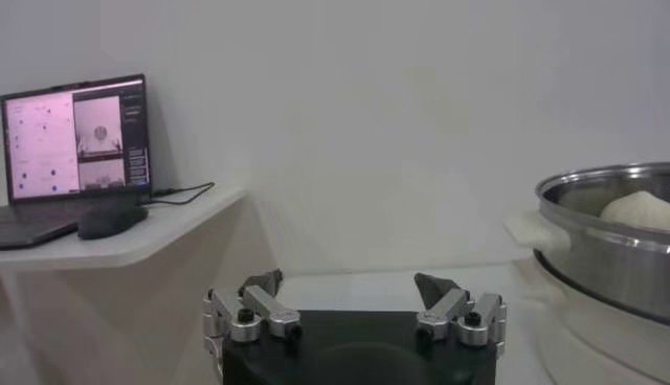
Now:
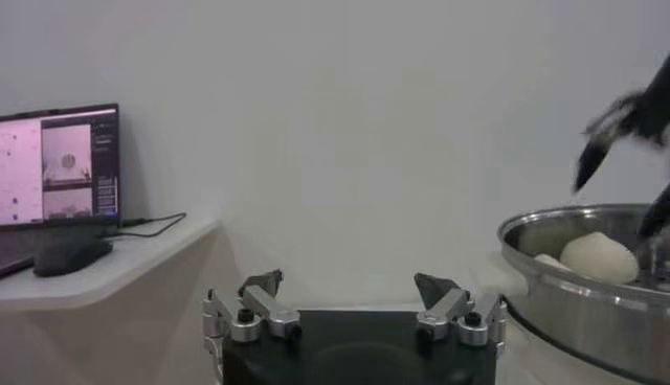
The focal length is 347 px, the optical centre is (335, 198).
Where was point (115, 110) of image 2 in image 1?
[142, 81]
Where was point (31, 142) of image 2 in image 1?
[65, 115]
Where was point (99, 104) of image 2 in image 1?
[127, 75]
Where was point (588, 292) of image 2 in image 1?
[637, 242]
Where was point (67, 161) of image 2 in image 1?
[99, 133]
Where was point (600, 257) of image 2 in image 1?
[644, 216]
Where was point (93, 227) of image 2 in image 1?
[127, 196]
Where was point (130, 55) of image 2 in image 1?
[153, 25]
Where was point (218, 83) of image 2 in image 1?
[241, 49]
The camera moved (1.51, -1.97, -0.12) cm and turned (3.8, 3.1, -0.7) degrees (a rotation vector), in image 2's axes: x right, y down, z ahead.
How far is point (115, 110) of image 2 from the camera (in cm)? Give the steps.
In image 1: (142, 81)
Lens distortion: small
Without the rotation = (142, 81) rotated by (-3.8, -3.1, 0.7) degrees = (122, 100)
Parallax in y = 100 − 110 = -10 px
Pixels from centre = 100 − 198 = -98 px
Depth = (focal length × move down − pixels from centre × move ahead) ÷ parallax = (347 × (-1.97) − (-98) × (-0.12)) ÷ (-10) = (-683.59 − 11.76) ÷ (-10) = -695.35 ÷ (-10) = 69.5 cm
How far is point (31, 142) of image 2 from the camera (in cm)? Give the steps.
In image 1: (65, 115)
Lens distortion: small
Without the rotation = (65, 115) rotated by (-3.8, -3.1, 0.7) degrees = (39, 132)
Parallax in y = 132 − 142 = -10 px
Pixels from centre = 132 − 198 = -66 px
Depth = (focal length × move down − pixels from centre × move ahead) ÷ parallax = (347 × (-1.97) − (-66) × (-0.12)) ÷ (-10) = (-683.59 − 7.92) ÷ (-10) = -691.51 ÷ (-10) = 69.2 cm
